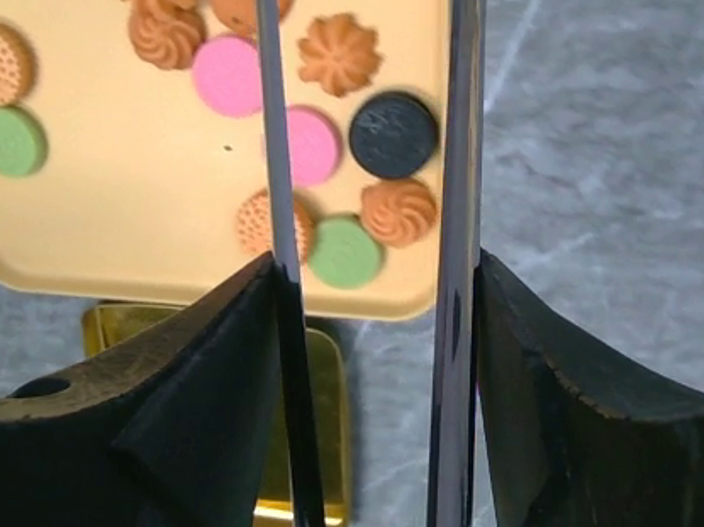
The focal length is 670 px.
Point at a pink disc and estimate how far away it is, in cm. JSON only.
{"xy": [228, 61], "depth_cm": 35.3}
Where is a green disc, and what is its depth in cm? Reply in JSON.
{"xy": [5, 136], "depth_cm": 39.2}
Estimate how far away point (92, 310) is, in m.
0.428
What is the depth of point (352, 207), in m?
0.374
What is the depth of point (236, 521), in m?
0.104
